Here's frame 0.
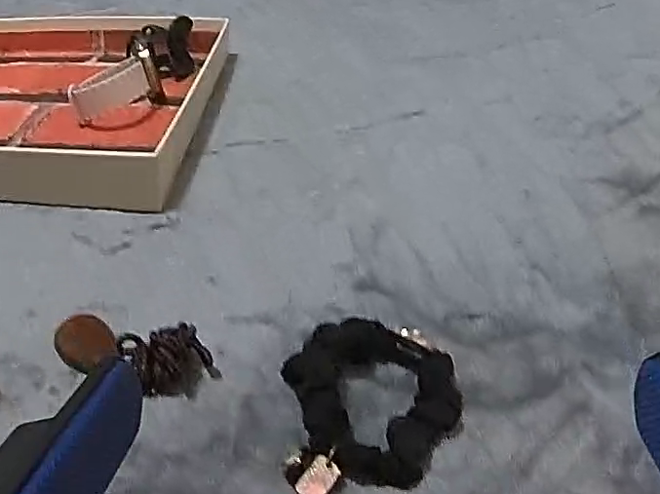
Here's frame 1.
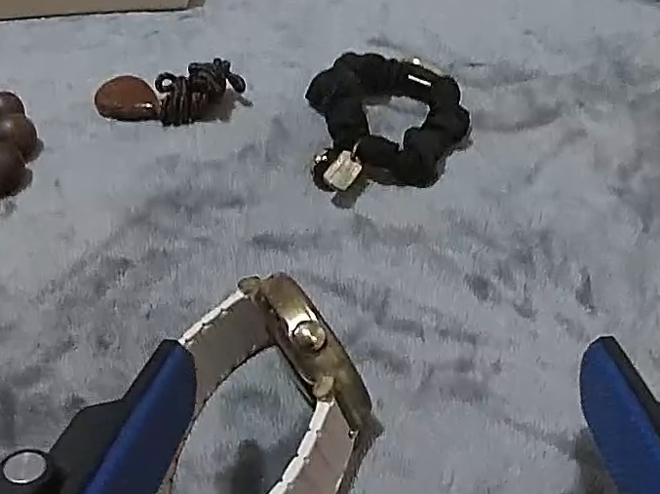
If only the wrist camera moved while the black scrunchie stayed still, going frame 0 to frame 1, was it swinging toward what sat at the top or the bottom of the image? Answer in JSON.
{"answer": "the bottom"}
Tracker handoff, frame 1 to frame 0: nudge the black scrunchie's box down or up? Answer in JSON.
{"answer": "down"}
